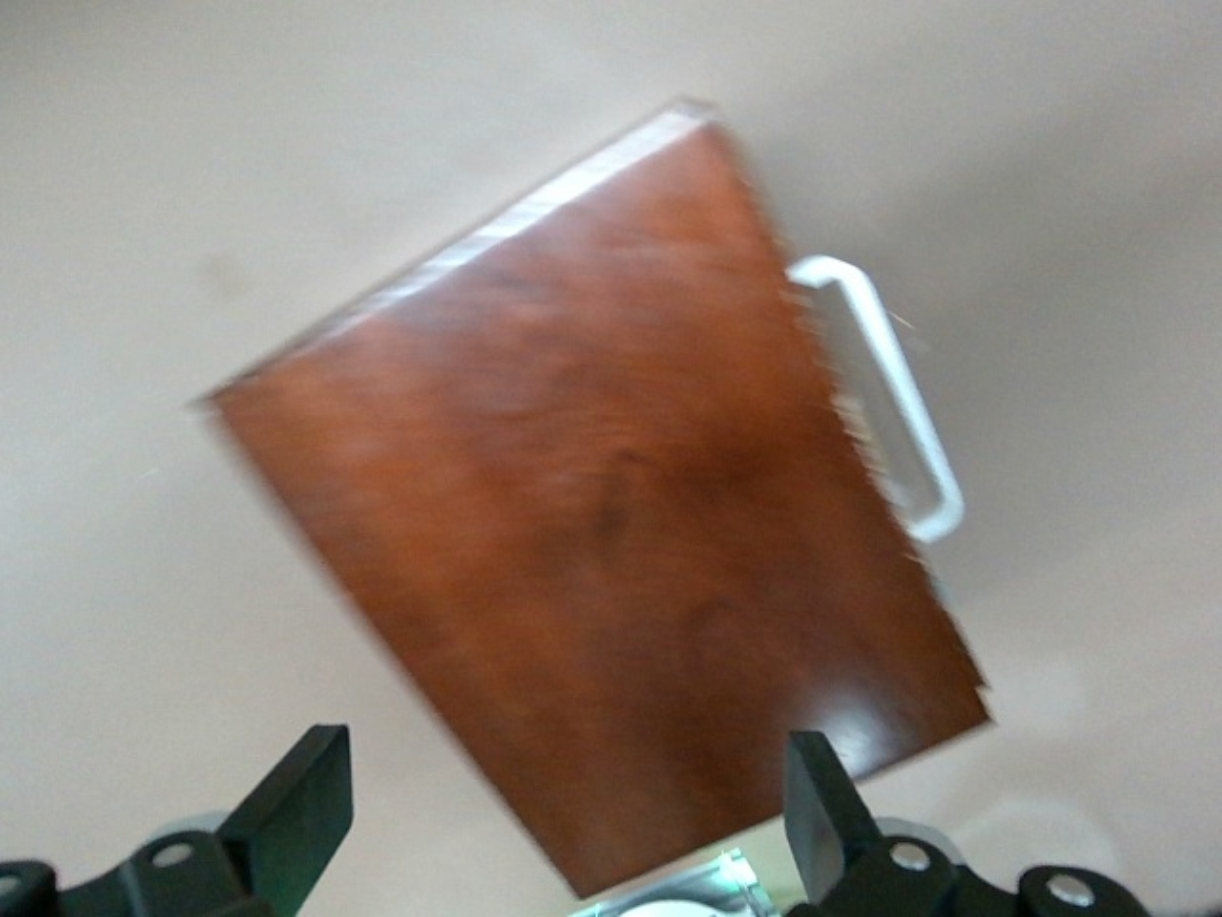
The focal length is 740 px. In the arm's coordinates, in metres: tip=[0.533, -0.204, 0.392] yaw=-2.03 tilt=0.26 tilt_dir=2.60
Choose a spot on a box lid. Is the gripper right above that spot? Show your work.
Box lid: pixel (611, 554)
Where the gripper would land: (602, 463)
Error right in the picture ~ 0.004 m
Error up in the picture ~ -0.046 m
Picture right, in the arm's axes = (cos(yaw), sin(yaw)) = (cos(-2.03), sin(-2.03)) = (-0.443, -0.896)
Picture up, in the arm's axes = (-sin(yaw), cos(yaw)) = (0.896, -0.443)
Move = error right * picture right + error up * picture up = 0.004 * (-0.443, -0.896) + (-0.046) * (0.896, -0.443) = (-0.043, 0.017) m
Goal = tip + move = (0.533, -0.204) + (-0.043, 0.017) = (0.490, -0.187) m
Length of the move = sqrt((-0.043)**2 + 0.017**2) = 0.046 m
Lined up (within 0.02 m)? 0.046 >= 0.02, so no
